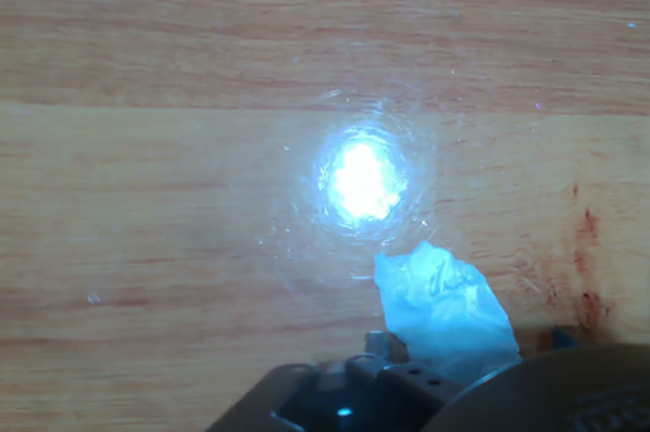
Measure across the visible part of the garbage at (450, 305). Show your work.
True size ≈ 4.3 cm
Edges: (392, 333), (490, 287)
Size in the image = √((490 - 392)² + (333 - 287)²) = 108 px
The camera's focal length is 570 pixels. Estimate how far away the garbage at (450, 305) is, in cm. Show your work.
Distance = focal length · true size / size in the image = 570 · 4.3 / 108 = 22.7 cm
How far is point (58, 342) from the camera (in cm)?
23.6
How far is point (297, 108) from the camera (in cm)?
24.3
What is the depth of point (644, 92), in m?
0.241
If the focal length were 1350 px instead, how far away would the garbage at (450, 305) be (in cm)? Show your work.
Distance = focal length · true size / size in the image = 1350 · 4.3 / 108 = 53.8 cm
